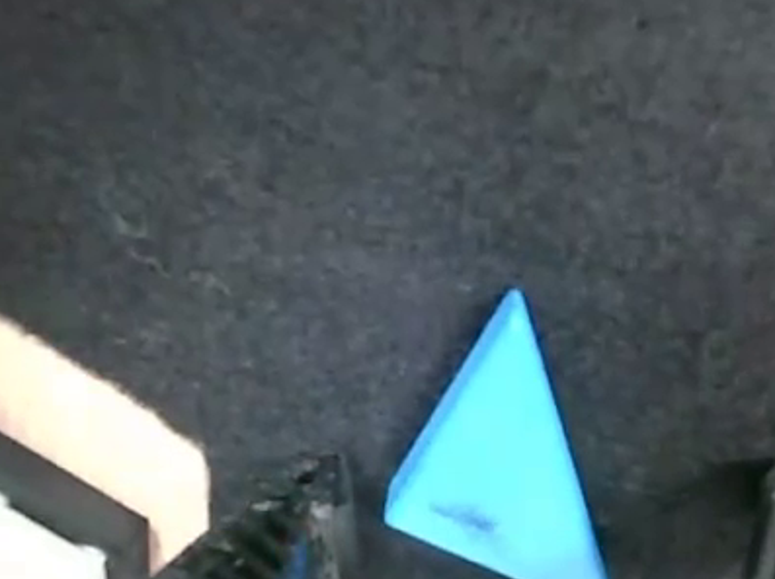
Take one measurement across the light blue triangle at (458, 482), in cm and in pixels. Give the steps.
Actual span ≈ 2.7 cm
Edges: (384, 505), (568, 450)
Span in the image = √((568 − 384)² + (505 − 450)²) = 192 px
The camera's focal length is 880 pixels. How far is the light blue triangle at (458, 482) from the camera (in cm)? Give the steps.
Distance = focal length × actual span ÷ span in the image = 880 × 2.7 ÷ 192 = 12.4 cm
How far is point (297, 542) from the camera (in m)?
0.108
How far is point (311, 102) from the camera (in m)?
0.097
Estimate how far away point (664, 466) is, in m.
0.118
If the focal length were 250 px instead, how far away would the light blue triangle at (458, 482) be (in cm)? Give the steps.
Distance = focal length × actual span ÷ span in the image = 250 × 2.7 ÷ 192 = 3.5 cm
